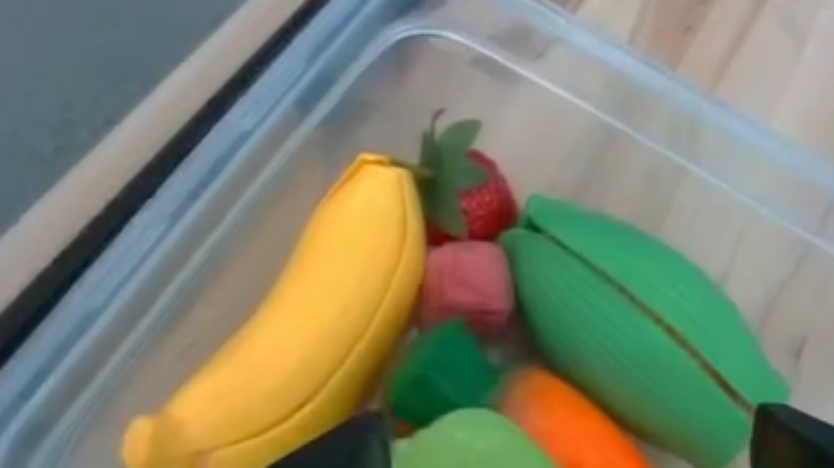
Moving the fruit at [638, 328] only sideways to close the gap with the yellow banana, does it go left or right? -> Left.
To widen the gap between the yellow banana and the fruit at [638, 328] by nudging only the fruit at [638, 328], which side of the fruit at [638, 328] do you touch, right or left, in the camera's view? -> Left.
